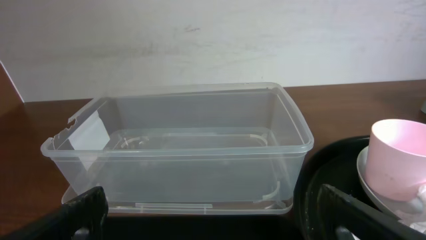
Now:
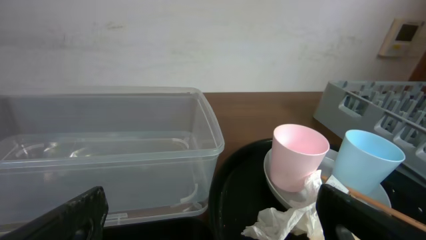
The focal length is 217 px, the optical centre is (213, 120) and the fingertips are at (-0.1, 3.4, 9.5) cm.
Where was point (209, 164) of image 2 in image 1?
[292, 161]
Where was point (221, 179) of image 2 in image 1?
[306, 178]
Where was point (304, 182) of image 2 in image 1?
[418, 190]
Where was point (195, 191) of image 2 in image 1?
[277, 189]
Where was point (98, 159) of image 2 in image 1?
[184, 152]
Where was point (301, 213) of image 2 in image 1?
[422, 228]
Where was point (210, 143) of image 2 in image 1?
[291, 140]
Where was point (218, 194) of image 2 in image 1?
[303, 194]
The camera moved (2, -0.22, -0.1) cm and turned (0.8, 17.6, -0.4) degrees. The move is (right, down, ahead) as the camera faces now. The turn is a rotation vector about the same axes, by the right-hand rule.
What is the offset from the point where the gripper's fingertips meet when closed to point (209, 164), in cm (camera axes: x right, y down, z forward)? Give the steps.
In image 1: (292, 161)
Lens distortion: small, but the point shifts too little to triangulate reliably
Depth by eye ≈ 25.2 cm
Right of the camera = (x - centre x) × depth / focal length = (209 - 213) × 25.2 / 217 = -0.5 cm
Down from the camera = (y - centre y) × depth / focal length = (164 - 120) × 25.2 / 217 = 5.1 cm
From the fingertips = (right, down, depth) - fingertips = (-0.5, 5.1, 25.2) - (-0.1, 3.4, 9.5) = (-0.4, 1.7, 15.7) cm
Would the fingertips close on that exact spot? no
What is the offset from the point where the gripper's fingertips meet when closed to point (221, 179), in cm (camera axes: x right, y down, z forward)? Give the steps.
In image 1: (306, 178)
Lens distortion: small, but the point shifts too little to triangulate reliably
Depth by eye ≈ 33.2 cm
Right of the camera = (x - centre x) × depth / focal length = (221 - 213) × 33.2 / 217 = 1.2 cm
Down from the camera = (y - centre y) × depth / focal length = (179 - 120) × 33.2 / 217 = 9.0 cm
From the fingertips = (right, down, depth) - fingertips = (1.2, 9.0, 33.2) - (-0.1, 3.4, 9.5) = (1.3, 5.6, 23.7) cm
Would the fingertips close on that exact spot? no
